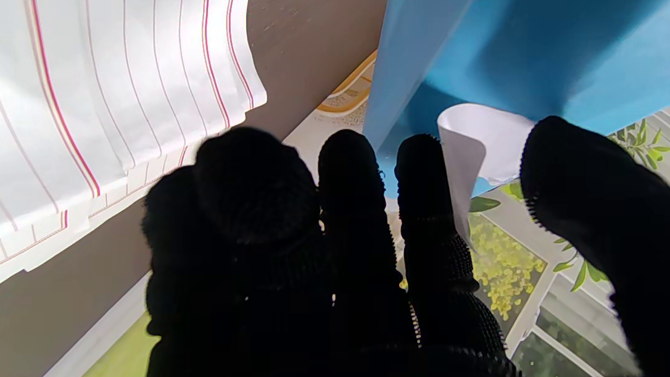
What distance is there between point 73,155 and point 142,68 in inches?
2.28

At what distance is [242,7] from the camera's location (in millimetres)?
233

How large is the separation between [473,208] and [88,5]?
1.555 ft

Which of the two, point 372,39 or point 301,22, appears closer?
point 301,22

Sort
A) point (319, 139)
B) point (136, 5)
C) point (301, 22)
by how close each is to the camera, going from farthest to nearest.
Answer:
point (319, 139), point (301, 22), point (136, 5)

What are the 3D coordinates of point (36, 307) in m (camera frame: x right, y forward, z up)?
(-0.258, 0.311, -0.103)

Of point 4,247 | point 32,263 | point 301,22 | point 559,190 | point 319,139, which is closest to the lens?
point 559,190

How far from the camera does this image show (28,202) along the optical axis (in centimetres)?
15.8

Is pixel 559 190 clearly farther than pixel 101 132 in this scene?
No

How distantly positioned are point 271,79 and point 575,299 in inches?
19.10

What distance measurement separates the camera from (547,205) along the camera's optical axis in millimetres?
68

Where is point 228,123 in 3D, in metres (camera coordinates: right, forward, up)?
(-0.075, 0.246, 0.047)

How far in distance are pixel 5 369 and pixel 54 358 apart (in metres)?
0.10

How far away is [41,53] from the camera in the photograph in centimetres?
14.5

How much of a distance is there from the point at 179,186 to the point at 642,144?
747mm

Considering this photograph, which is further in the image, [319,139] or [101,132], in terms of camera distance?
[319,139]

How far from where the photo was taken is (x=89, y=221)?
0.891 feet

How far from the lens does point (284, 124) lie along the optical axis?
0.51 meters

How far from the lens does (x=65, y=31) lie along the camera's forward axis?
0.15 metres

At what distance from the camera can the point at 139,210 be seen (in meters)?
0.34

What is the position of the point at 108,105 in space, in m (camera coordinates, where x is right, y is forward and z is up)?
(-0.117, 0.181, 0.043)

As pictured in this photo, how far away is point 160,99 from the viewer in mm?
205

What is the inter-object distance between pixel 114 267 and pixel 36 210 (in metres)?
0.26
